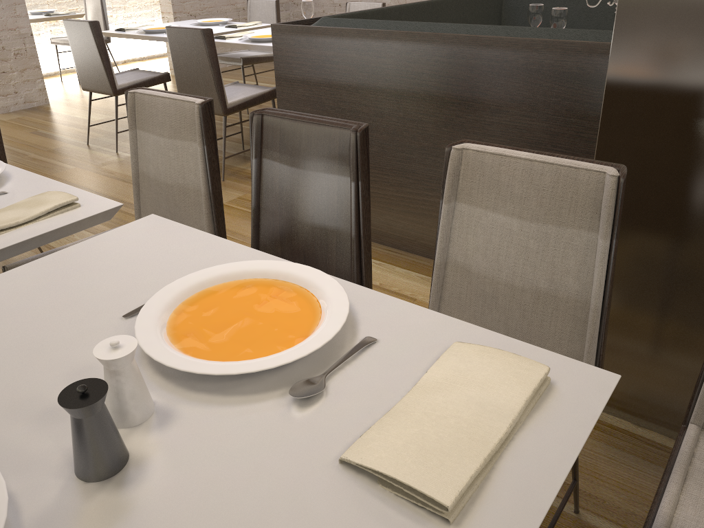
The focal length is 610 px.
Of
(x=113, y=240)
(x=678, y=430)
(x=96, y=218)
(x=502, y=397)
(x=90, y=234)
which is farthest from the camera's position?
(x=90, y=234)

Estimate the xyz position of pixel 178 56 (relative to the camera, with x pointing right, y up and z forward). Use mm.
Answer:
(-1046, 1100, 3672)

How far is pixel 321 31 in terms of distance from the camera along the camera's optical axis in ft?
8.81

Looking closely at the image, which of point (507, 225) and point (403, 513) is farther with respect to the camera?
point (507, 225)

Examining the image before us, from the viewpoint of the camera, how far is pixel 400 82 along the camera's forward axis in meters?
2.54

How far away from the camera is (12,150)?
14.9ft

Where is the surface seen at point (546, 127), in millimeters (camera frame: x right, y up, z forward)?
(713, 406, 2229)

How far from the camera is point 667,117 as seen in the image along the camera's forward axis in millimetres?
1440

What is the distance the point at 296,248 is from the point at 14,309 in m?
0.76

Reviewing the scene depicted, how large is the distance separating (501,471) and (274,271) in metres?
0.52

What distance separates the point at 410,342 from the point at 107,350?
41cm

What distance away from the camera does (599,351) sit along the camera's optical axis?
123 cm

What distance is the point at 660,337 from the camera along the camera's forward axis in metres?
1.65

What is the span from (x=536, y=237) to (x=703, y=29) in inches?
24.3

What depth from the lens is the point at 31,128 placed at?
513cm

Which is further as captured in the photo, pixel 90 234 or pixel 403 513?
pixel 90 234

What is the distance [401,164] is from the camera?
106 inches

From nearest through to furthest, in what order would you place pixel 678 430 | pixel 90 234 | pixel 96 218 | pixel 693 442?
pixel 693 442
pixel 96 218
pixel 678 430
pixel 90 234

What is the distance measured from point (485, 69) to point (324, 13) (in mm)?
6231

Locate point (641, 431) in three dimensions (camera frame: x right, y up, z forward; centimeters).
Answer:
(84, -56, 176)

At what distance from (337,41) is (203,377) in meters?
2.10

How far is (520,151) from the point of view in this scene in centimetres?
123

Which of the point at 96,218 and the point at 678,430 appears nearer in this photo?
the point at 96,218
